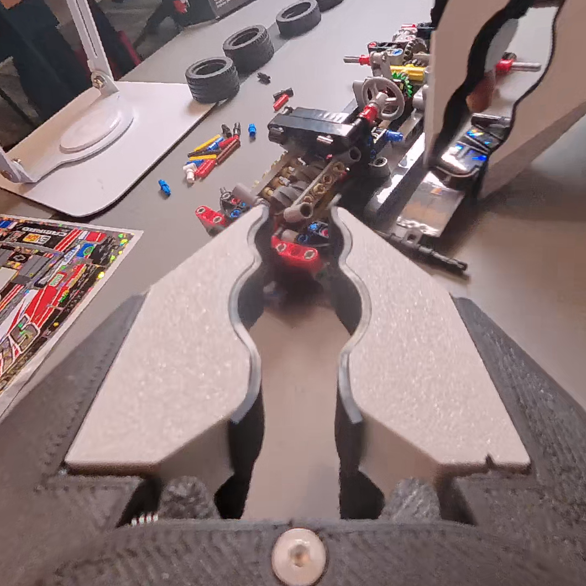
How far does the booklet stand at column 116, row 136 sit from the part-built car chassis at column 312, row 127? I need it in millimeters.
248 millimeters
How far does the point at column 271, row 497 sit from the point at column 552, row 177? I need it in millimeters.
189 millimeters
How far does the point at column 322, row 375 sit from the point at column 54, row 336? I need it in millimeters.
168 millimeters
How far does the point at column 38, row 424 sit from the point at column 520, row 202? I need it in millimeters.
209 millimeters
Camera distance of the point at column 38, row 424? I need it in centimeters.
7.2 centimeters
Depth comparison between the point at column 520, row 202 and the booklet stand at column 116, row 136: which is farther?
The booklet stand at column 116, row 136
